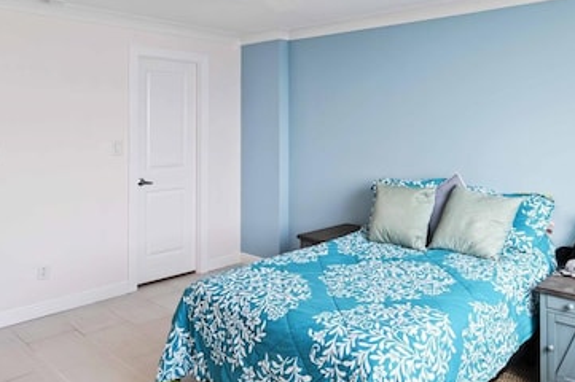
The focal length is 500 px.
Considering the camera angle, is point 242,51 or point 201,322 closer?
point 201,322

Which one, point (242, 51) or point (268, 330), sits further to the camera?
point (242, 51)

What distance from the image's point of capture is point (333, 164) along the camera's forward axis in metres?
4.47

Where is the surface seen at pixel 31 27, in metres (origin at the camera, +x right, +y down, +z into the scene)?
(-1.87, -1.22, 3.84)

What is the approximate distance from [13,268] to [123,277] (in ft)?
2.77

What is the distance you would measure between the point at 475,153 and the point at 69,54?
10.5 feet

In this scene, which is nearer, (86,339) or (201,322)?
(201,322)

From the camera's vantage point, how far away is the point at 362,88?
13.7 ft

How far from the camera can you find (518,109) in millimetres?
3181

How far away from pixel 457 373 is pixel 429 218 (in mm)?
1290

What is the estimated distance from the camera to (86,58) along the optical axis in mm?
4128

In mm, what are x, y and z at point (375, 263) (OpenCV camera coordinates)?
(518, 414, 2921)

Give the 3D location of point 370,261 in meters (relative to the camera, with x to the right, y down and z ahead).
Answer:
(0.50, 0.41, 2.97)

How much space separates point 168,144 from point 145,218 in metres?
0.70

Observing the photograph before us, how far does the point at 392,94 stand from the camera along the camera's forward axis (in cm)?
395

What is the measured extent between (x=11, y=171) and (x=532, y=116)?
368 centimetres

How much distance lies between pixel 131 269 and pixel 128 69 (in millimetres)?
1715

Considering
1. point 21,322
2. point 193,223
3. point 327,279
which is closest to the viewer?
point 327,279

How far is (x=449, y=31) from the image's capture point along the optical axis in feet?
11.5

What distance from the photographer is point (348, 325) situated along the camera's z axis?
6.78ft

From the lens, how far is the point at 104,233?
4.41 metres

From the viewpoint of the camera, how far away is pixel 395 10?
3.73 m

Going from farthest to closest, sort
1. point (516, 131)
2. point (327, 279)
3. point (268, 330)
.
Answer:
point (516, 131) → point (327, 279) → point (268, 330)
